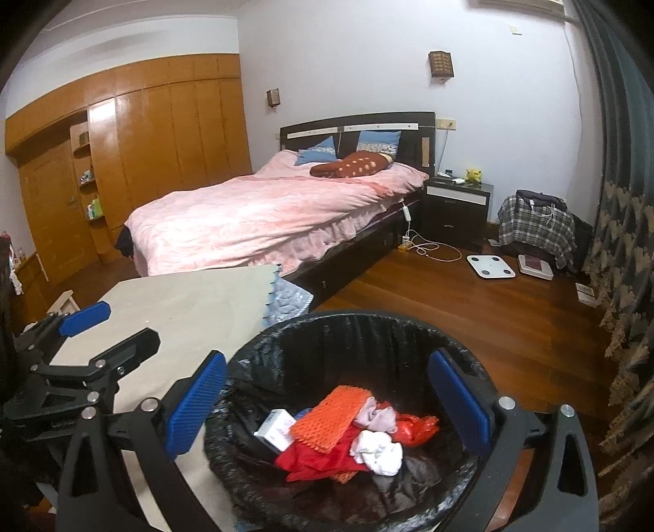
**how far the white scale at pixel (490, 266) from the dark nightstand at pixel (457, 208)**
47.1cm

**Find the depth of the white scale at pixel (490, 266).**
141.8cm

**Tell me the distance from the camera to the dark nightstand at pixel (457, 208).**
157.2cm

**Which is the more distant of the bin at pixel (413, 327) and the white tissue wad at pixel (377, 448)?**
the bin

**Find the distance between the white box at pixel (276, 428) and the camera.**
30.2cm

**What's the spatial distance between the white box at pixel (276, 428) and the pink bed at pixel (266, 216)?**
85.0cm

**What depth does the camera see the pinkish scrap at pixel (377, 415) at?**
32.0cm

